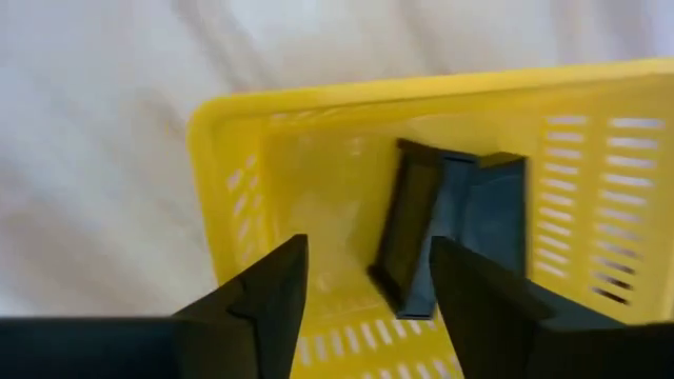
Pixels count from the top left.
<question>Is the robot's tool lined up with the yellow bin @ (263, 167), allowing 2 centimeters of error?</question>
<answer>No</answer>
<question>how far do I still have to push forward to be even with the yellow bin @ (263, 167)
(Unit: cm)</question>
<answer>Roughly 3.1 centimeters</answer>
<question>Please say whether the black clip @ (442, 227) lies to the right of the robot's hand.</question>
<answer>Yes</answer>
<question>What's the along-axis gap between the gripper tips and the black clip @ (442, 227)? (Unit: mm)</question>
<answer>Roughly 18 millimeters</answer>
